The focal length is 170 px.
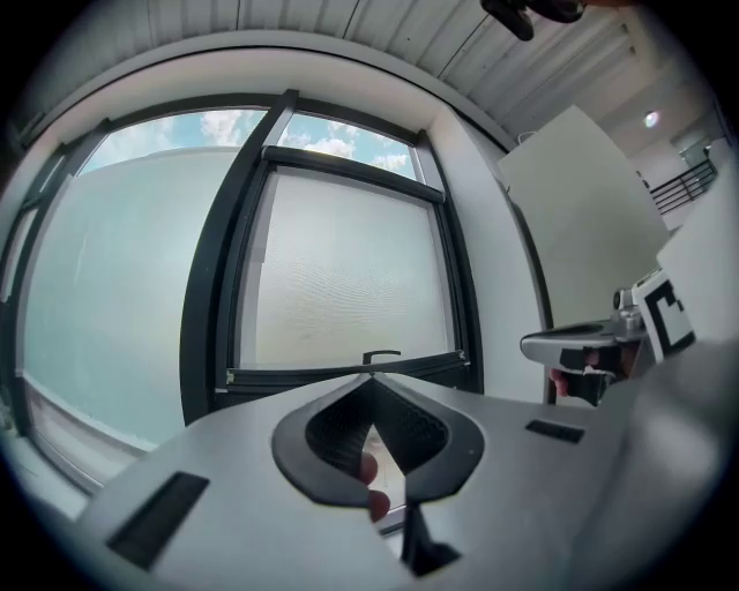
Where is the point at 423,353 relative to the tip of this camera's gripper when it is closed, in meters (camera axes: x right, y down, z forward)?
(0.199, 0.181, 0.531)

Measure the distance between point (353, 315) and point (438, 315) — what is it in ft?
1.226

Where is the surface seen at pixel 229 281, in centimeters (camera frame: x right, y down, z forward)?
(-37.0, -3.3, 38.6)

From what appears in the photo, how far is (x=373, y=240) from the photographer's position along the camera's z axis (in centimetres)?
68.1

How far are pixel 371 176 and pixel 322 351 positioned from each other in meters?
0.692

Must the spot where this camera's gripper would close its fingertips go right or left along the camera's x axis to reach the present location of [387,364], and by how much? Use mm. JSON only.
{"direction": "right", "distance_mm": 49}

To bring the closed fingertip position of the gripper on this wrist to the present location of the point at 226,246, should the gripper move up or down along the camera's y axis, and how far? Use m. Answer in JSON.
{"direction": "up", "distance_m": 0.182}

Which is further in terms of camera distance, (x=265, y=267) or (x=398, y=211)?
(x=398, y=211)

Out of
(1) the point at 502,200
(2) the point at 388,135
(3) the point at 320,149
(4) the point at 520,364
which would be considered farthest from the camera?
(2) the point at 388,135

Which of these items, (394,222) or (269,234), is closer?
(269,234)

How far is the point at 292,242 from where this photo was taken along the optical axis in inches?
21.80

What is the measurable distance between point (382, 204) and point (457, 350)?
0.712 m

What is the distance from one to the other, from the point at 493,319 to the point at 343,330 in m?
0.565

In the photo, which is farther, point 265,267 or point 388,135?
point 388,135

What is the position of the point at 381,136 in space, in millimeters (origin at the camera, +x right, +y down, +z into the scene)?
(80, -1077, 954)

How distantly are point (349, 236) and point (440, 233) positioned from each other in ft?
1.439

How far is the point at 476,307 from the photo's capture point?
0.657 metres

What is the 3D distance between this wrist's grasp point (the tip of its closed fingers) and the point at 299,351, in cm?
45.1

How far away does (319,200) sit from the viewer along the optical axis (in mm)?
633

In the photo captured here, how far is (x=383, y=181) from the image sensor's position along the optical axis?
0.664 m

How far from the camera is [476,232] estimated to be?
0.676 m

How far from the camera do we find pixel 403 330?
0.633 m

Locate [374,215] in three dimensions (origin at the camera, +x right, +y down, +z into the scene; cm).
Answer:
(2.1, -34.0, 71.6)

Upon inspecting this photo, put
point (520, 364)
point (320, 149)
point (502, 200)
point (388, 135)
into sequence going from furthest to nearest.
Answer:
point (388, 135)
point (320, 149)
point (502, 200)
point (520, 364)

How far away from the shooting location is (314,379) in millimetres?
438

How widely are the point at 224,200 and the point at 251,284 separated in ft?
0.881

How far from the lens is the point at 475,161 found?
63.5 cm
